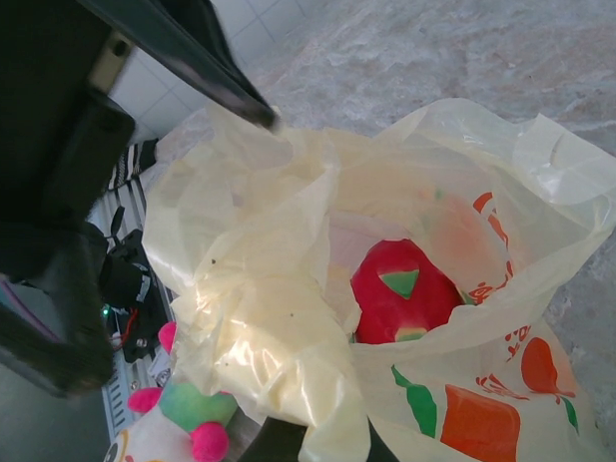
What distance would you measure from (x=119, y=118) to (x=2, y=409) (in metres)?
0.65

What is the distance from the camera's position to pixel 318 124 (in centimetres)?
52.7

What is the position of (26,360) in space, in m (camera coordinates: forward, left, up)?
(0.092, 0.067, -0.031)

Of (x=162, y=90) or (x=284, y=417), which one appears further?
(x=162, y=90)

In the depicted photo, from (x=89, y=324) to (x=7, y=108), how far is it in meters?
0.07

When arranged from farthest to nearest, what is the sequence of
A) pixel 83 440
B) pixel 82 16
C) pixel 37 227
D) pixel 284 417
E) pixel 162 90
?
pixel 162 90 > pixel 83 440 > pixel 37 227 > pixel 82 16 > pixel 284 417

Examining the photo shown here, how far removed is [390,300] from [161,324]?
0.34m

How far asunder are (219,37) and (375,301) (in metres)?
0.21

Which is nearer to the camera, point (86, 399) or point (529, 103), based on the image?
point (529, 103)

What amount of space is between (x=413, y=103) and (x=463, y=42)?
0.10 metres

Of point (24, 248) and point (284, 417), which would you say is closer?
point (284, 417)

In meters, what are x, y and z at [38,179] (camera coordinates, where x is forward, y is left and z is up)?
(0.134, 0.094, 0.018)

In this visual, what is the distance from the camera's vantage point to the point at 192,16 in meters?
0.12

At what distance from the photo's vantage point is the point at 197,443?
13.47 inches

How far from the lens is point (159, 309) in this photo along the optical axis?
508mm

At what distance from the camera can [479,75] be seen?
1.452 ft

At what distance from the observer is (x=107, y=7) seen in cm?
8.1

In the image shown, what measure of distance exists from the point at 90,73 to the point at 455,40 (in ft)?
1.55

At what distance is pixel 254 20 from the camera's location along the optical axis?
26.51 inches

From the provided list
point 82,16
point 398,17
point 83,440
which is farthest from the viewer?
point 398,17

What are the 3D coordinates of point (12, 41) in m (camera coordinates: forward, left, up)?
(0.106, 0.081, 0.052)

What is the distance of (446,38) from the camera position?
0.49 metres

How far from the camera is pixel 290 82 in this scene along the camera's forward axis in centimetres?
59.4
